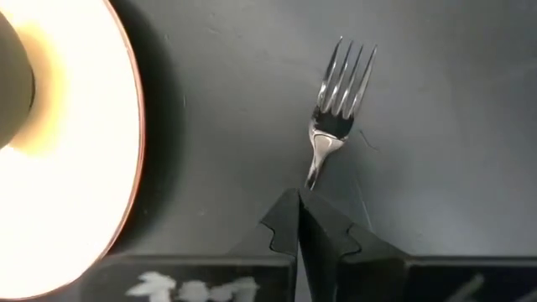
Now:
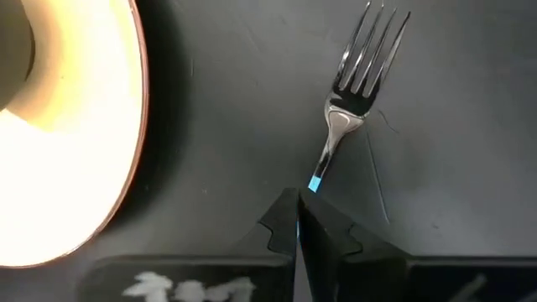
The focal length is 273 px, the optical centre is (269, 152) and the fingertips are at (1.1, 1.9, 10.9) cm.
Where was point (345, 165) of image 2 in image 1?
[331, 182]
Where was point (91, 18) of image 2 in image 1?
[88, 57]
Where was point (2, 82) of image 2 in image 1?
[5, 122]
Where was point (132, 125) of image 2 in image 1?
[130, 146]
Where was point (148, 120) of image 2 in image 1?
[146, 143]
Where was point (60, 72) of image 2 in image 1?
[60, 108]
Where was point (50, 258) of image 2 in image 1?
[56, 286]
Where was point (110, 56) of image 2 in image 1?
[107, 90]
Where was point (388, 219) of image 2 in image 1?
[371, 225]
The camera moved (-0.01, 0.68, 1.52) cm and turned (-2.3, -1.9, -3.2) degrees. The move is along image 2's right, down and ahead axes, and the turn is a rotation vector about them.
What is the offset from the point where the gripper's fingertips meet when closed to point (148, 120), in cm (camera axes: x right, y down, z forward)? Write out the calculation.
In image 1: (146, 143)
Lens distortion: small
Without the rotation = (146, 143) rotated by (2.3, 1.9, 3.2) degrees = (157, 126)
Disparity in x = 157 - 148 = 9 px, too small to triangulate
Depth: about 19.5 cm
Right of the camera = (x - centre x) * depth / focal length = (148 - 269) * 19.5 / 273 = -8.6 cm
Down from the camera = (y - centre y) * depth / focal length = (120 - 152) * 19.5 / 273 = -2.3 cm
From the fingertips = (right, down, depth) - fingertips = (-8.6, -2.3, 19.5) - (1.1, 1.9, 10.9) = (-9.7, -4.2, 8.6) cm
Would the fingertips close on that exact spot? no
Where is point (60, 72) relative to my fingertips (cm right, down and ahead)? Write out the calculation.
In image 1: (60, 108)
Lens distortion: small
Without the rotation = (60, 108) rotated by (2.3, 1.9, 3.2) degrees = (75, 87)
Disparity in x = 75 - 60 = 15 px
Pixels from centre = 75 - 269 = -194 px
Depth = (focal length * move right - pixels from centre * move ahead) / disparity = (273 * (-0.01) - (-194) * 1.52) / 15 = (-2.73 - (-294.88)) / 15 = 292.15 / 15 = 19.5 cm
Right of the camera: about -15.1 cm
Down from the camera: about -5.8 cm
From the fingertips = (right, down, depth) - fingertips = (-15.1, -5.8, 19.5) - (1.1, 1.9, 10.9) = (-16.2, -7.7, 8.6) cm
Would the fingertips close on that exact spot? no
